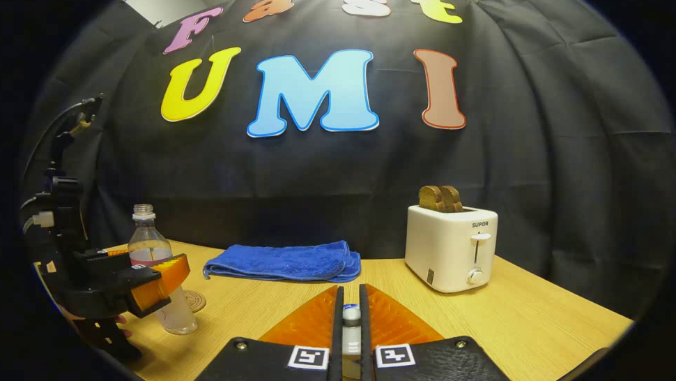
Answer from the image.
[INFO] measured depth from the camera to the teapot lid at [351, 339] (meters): 0.082
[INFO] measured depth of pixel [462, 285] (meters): 0.311
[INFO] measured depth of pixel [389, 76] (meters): 0.536
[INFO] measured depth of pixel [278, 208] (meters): 0.555
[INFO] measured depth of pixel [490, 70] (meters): 0.522
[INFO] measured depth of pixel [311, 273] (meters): 0.423
